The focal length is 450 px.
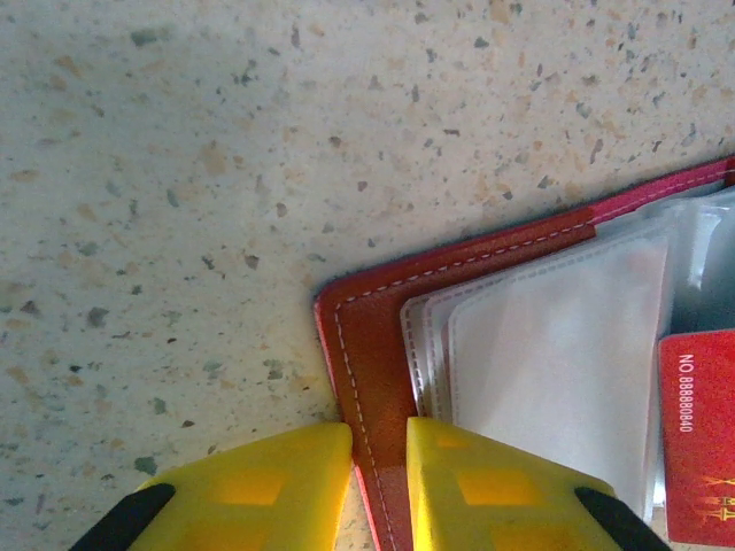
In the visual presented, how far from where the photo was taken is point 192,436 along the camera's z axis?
0.258 feet

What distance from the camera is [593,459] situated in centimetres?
10.7

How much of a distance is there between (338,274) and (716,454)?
0.360 feet

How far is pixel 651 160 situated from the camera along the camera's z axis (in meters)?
0.098

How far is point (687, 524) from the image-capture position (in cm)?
12.9

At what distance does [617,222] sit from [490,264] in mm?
32

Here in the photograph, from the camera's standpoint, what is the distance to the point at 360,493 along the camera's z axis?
0.096m

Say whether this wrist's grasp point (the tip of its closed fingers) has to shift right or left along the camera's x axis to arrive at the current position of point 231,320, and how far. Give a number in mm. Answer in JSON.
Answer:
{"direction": "left", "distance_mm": 24}

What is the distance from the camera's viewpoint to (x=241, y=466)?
0.229 feet

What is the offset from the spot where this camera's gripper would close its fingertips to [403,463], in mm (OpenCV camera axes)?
(6, 5, 0)

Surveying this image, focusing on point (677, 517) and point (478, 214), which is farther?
point (677, 517)

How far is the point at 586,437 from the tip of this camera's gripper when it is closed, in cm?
5.1

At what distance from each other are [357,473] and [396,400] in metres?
0.019

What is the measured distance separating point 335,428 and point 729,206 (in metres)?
0.099

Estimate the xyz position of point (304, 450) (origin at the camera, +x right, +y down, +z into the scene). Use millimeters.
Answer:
(-10, 29, 74)

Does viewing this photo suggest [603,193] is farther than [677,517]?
No

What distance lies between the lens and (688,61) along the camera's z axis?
0.304 feet

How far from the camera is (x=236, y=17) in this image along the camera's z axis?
0.201ft

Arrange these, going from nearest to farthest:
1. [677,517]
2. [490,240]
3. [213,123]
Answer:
[213,123] → [490,240] → [677,517]

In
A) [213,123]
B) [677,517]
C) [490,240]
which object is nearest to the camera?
[213,123]

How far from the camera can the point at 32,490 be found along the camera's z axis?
72mm

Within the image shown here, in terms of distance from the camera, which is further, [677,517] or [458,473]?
[677,517]

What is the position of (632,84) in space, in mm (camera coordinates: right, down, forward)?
(53, -38, 89)

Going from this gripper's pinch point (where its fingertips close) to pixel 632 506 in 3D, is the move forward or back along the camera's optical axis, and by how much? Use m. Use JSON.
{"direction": "forward", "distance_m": 0.028}

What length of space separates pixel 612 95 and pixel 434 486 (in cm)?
8.1

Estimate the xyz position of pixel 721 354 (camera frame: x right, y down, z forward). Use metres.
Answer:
(0.080, 0.018, 0.099)

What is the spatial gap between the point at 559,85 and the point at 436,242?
37 mm
